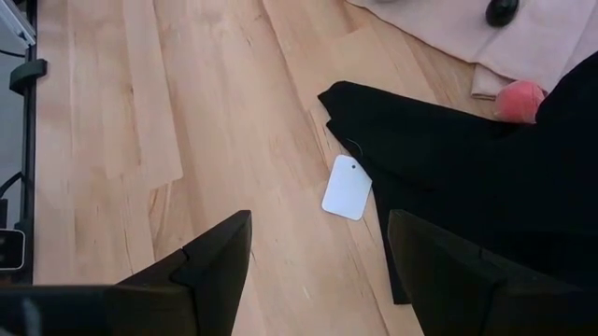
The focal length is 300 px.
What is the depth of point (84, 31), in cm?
43.2
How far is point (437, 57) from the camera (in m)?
0.28
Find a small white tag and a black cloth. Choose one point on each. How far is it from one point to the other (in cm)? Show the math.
Small white tag: pixel (349, 182), depth ≈ 26.4 cm
Black cloth: pixel (495, 178), depth ≈ 23.0 cm
Offset across the image ≈ 10.6 cm
Depth offset = 26.4 - 23.0 = 3.4 cm
Distance = √(offset across the image² + depth offset²) = √(10.6² + 3.4²) = 11.1 cm
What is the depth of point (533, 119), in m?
0.22
